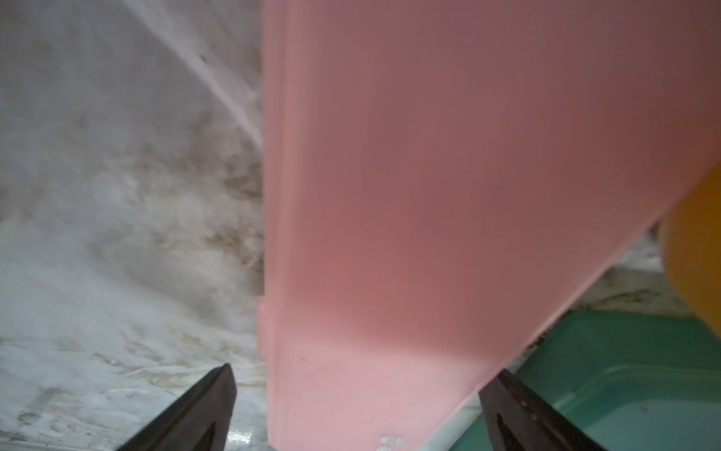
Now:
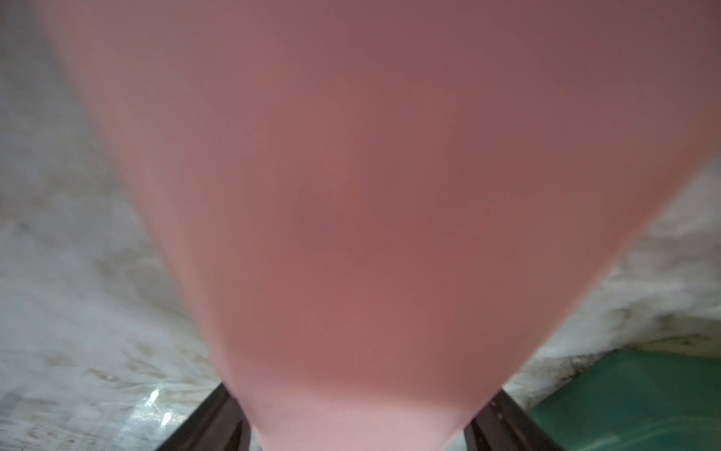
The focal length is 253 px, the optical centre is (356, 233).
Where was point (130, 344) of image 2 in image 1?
[126, 326]
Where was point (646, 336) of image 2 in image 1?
[595, 295]
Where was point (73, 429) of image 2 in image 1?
[88, 420]
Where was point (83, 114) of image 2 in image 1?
[64, 111]
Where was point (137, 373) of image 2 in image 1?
[136, 355]
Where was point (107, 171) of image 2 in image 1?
[87, 159]
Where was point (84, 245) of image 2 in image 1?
[77, 229]
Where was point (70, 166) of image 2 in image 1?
[58, 157]
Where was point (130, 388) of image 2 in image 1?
[132, 372]
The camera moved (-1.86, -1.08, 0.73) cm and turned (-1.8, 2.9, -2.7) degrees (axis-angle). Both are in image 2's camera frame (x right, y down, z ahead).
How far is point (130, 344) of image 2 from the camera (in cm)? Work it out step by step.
Match in image 1: (126, 326)
Lens distortion: small
Corrected for the turn = (126, 326) rotated by (1.8, -2.9, 2.7) degrees = (100, 310)
Parallax in y = 310 - 344 = -34 px
Pixels from centre = 310 - 233 = 77 px
Depth = (focal length * move down - pixels from centre * move ahead) / parallax = (253 * (-1.08) - 77 * 0.73) / (-34) = (-273.24 - 56.21) / (-34) = -329.45 / (-34) = 9.7 cm
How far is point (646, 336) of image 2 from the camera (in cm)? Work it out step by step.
Match in image 1: (595, 295)
Lens distortion: small
Corrected for the turn = (595, 295) rotated by (1.8, -2.9, 2.7) degrees = (567, 294)
Parallax in x = 567 - 646 = -79 px
Pixels from centre = 567 - 356 = 211 px
Depth = (focal length * move right - pixels from centre * move ahead) / parallax = (253 * (-1.86) - 211 * 0.73) / (-79) = (-470.58 - 154.03) / (-79) = -624.61 / (-79) = 7.9 cm
